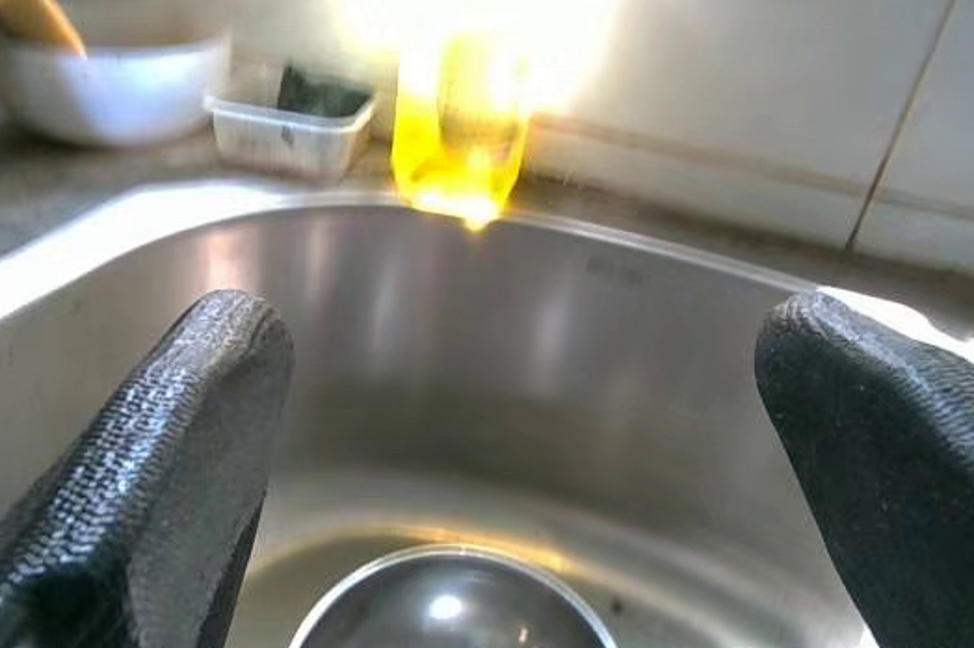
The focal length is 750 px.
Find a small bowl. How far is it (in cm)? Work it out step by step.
Location: (454, 630)
Opposite edges: (300, 624), (603, 624)
Size in pixels = 603 - 300 = 303 px
Physical size ~ 14.0 cm
Distance from the camera = focal length * physical size / size in pixels = 750 * 14.0 / 303 = 34.7 cm
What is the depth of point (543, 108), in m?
0.435
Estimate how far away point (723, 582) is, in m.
0.420
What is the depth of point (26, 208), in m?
0.340
